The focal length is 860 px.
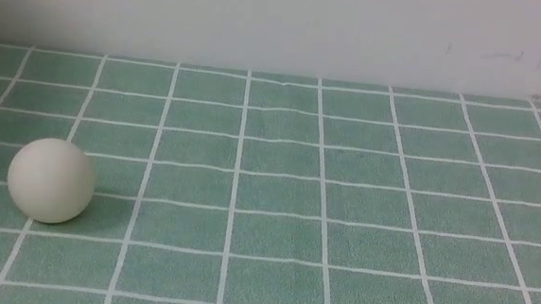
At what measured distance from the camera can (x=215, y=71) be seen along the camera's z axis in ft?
1.950

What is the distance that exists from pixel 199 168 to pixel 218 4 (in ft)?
0.483

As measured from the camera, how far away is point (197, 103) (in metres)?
0.550

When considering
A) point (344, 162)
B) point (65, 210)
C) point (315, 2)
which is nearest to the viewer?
point (65, 210)

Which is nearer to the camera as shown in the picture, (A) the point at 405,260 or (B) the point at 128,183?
(A) the point at 405,260

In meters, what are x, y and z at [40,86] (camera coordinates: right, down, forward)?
(-0.145, -0.041, 0.544)

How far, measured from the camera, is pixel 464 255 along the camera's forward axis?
43.3 centimetres

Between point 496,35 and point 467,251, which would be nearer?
point 467,251

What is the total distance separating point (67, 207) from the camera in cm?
40.5

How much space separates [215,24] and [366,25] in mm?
101

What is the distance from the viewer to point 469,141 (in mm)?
547

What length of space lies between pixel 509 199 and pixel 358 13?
0.557ft

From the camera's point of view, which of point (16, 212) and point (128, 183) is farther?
point (128, 183)

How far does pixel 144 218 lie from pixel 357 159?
14.4 centimetres

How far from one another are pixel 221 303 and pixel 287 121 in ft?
0.623

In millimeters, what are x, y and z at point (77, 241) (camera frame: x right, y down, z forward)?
(-92, 43, 406)

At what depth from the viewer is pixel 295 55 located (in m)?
0.597

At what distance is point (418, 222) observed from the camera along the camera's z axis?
0.455 m

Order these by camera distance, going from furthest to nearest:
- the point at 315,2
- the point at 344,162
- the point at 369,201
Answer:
the point at 315,2 > the point at 344,162 > the point at 369,201

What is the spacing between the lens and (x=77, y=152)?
0.408 meters

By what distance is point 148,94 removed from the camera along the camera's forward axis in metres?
0.553

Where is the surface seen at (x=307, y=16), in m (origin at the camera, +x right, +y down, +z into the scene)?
(0.025, -0.090, 0.584)

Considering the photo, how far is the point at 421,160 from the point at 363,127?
4.8cm
